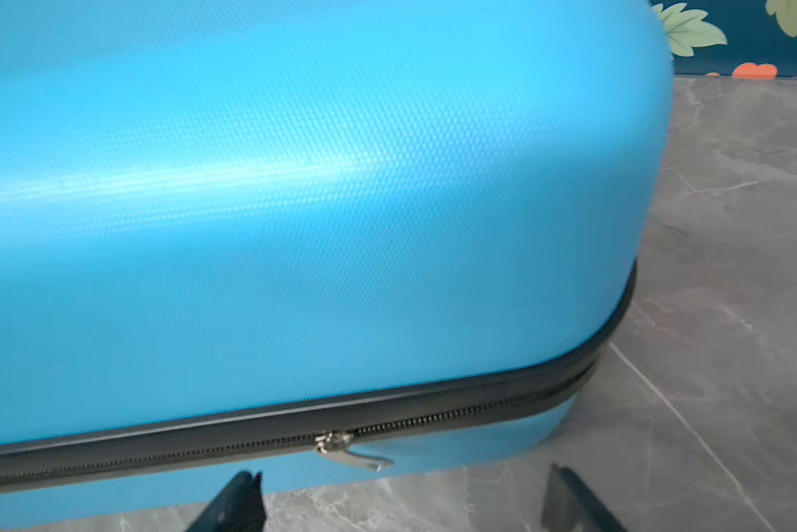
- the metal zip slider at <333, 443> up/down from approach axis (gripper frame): down by 3 centimeters
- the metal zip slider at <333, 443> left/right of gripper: left
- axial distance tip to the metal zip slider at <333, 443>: 4 centimeters
